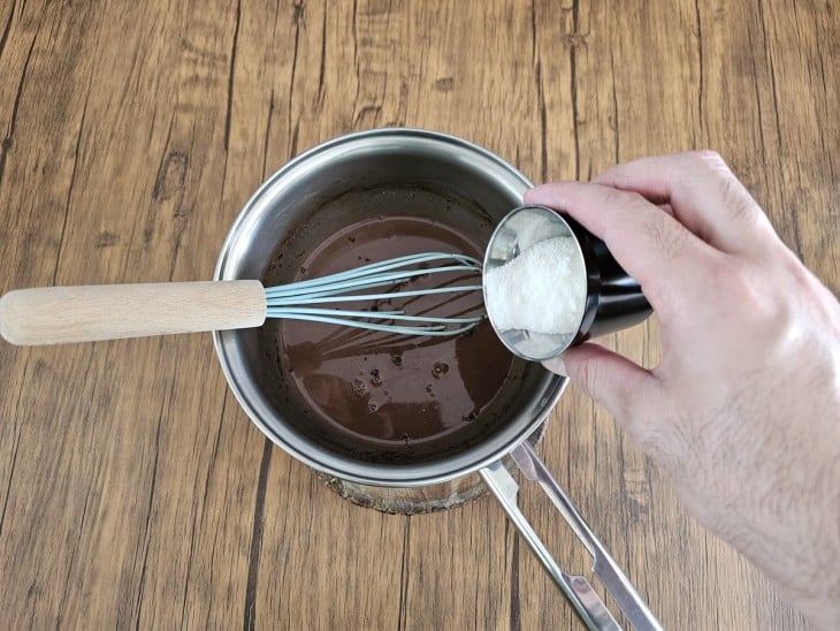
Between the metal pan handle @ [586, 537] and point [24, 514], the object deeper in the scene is point [24, 514].
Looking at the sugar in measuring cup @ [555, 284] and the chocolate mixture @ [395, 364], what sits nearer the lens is the sugar in measuring cup.
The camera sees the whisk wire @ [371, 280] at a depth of 491 mm.
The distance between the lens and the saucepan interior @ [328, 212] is 522 mm.
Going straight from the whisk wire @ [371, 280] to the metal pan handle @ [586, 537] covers 157 mm.
